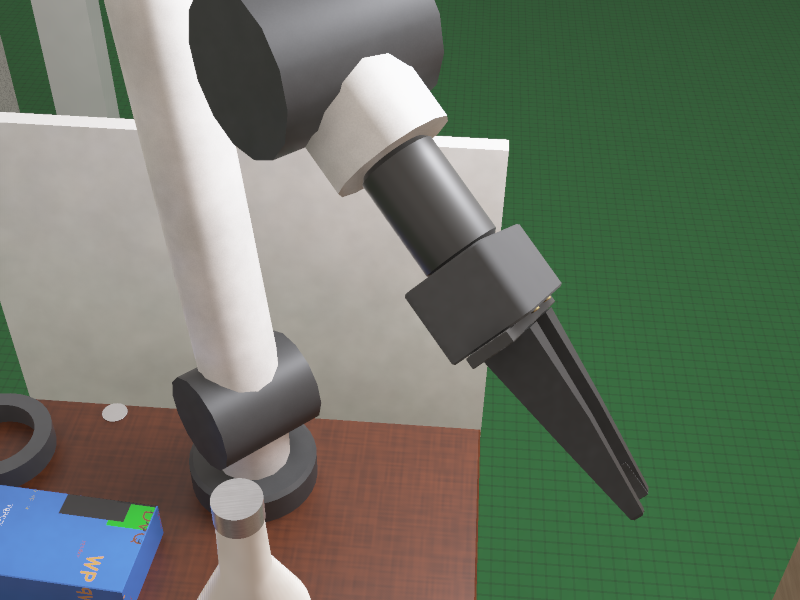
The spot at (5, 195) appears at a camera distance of 43.1 inches.
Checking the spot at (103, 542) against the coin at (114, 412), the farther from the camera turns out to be the coin at (114, 412).
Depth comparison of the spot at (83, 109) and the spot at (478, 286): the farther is the spot at (83, 109).
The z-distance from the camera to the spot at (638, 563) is 72.7 inches.
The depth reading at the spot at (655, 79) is 127.2 inches.
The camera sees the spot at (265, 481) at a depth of 36.5 inches.
